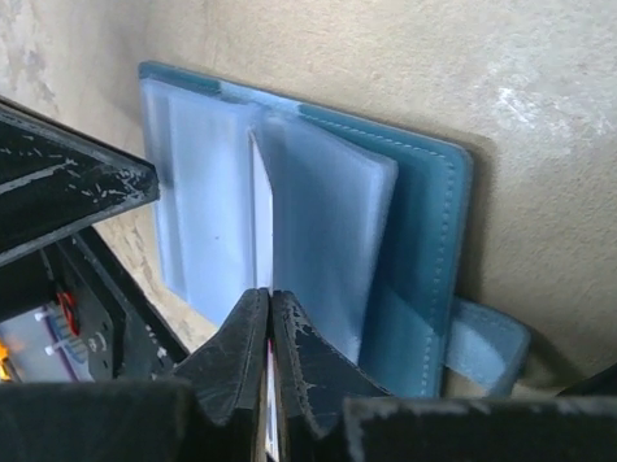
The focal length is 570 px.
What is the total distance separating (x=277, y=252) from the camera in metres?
0.177

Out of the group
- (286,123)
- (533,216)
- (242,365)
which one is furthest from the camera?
(286,123)

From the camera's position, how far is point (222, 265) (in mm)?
205

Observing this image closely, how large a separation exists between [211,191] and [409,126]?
0.080 meters

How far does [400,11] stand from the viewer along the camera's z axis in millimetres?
135

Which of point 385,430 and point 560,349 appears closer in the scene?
point 385,430

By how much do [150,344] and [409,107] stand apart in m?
0.241

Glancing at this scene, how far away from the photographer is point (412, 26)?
134 mm

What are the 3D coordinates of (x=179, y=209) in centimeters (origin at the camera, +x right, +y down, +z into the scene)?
(-5.0, -0.8, 21.8)

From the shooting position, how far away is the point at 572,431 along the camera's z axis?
3.3 cm

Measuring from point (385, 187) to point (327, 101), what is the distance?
1.55 inches

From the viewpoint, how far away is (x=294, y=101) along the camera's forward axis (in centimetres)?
16.7

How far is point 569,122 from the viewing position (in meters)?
0.115

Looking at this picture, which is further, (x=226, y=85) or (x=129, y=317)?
(x=129, y=317)

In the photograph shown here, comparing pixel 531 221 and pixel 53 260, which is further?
pixel 53 260

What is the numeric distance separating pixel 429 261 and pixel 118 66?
179 millimetres

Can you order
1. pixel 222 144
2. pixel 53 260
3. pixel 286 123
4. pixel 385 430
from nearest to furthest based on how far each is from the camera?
pixel 385 430 < pixel 286 123 < pixel 222 144 < pixel 53 260

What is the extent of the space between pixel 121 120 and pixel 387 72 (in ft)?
0.547

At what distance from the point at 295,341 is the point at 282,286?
0.256 ft

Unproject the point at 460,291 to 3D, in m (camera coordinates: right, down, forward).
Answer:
(0.040, 0.016, 0.151)

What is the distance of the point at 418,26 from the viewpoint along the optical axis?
0.436ft

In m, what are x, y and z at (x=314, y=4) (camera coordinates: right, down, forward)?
(0.002, -0.063, 0.153)

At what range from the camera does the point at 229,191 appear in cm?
18.8
